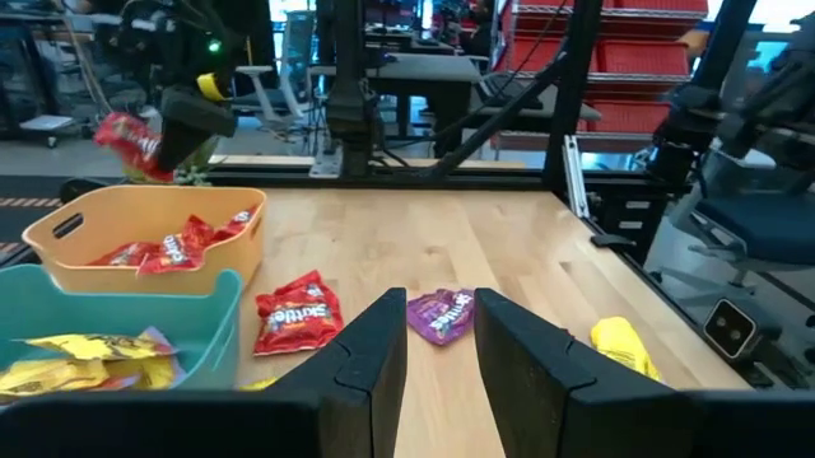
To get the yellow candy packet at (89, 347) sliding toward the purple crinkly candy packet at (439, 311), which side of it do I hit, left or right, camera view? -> left
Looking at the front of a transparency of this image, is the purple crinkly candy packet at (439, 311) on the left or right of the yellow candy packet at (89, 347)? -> right
